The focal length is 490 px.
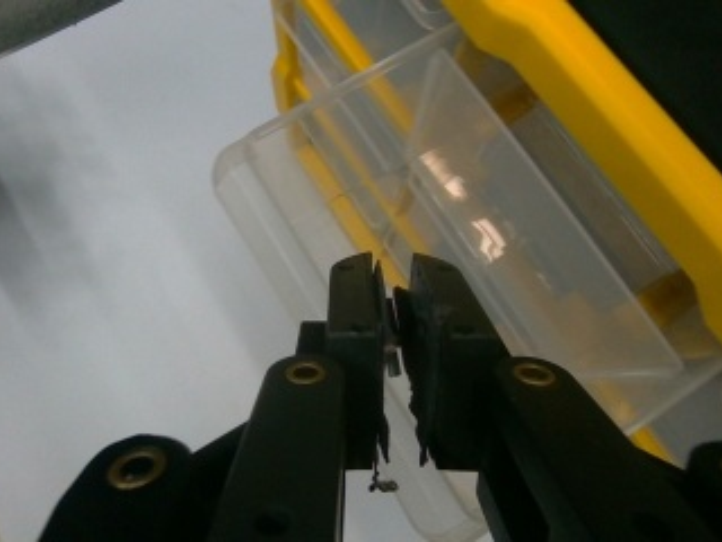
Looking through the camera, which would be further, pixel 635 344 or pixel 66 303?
pixel 66 303

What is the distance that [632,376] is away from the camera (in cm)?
15.2

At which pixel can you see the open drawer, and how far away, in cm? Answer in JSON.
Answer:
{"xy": [495, 238], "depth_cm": 19.6}

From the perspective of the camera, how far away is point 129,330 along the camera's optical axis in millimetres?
407

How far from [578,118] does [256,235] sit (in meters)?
0.090

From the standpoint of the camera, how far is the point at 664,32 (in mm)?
121

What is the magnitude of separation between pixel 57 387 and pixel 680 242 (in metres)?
0.438

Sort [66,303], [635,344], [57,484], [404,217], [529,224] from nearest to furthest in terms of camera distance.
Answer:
[635,344]
[529,224]
[404,217]
[57,484]
[66,303]

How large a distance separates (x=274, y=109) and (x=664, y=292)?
368 mm

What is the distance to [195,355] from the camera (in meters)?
0.406

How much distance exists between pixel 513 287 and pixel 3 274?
42.7 centimetres

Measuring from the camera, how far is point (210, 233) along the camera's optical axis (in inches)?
17.01

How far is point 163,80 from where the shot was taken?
0.467 meters

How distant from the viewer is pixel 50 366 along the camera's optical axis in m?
0.396

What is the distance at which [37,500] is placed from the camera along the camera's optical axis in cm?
37.2

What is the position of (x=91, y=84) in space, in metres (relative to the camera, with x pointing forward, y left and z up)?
(0.461, 0.261, 0.180)

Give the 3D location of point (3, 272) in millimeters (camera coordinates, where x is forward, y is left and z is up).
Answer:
(413, 312, -1)

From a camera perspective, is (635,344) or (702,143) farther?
(635,344)
